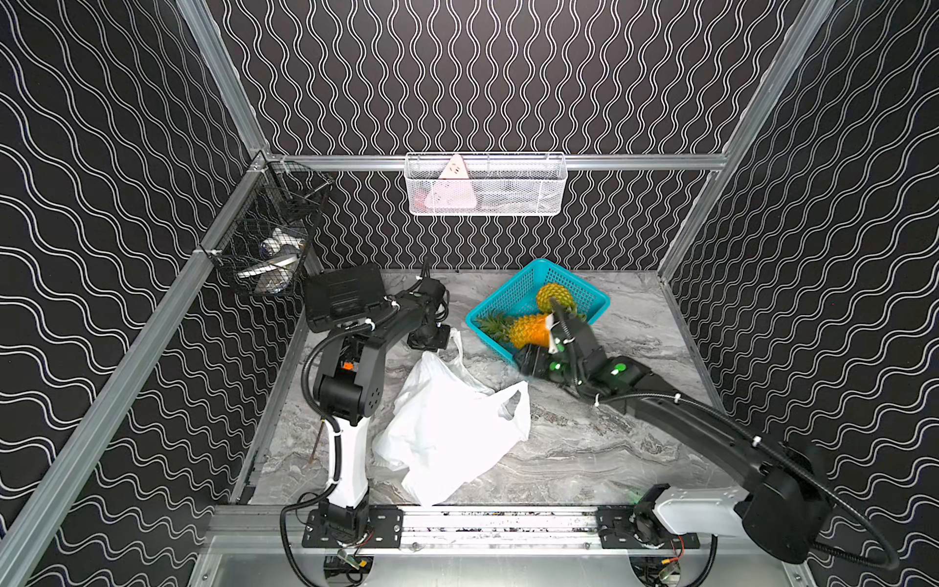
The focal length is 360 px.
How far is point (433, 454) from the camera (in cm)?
81.3
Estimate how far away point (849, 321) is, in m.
0.634
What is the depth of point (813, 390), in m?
0.701
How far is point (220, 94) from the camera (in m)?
0.808
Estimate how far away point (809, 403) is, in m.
0.708
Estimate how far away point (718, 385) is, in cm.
100.5
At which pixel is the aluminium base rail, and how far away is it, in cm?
(443, 529), 77.4 cm
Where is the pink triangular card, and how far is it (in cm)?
(454, 189), 90.5 cm
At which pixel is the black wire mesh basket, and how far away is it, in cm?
(261, 245), 85.9 cm
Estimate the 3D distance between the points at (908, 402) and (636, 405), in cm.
40.5
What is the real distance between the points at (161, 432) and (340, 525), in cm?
35.5
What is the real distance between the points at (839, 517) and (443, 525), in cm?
73.3
